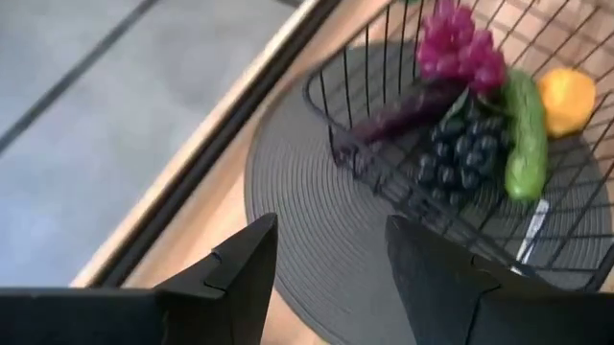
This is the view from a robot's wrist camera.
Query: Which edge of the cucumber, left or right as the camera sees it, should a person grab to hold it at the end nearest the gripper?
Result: left
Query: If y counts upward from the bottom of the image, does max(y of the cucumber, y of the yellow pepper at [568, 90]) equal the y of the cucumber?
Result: no
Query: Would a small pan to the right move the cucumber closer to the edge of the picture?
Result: no
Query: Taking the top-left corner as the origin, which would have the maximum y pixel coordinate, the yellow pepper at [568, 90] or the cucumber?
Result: the cucumber
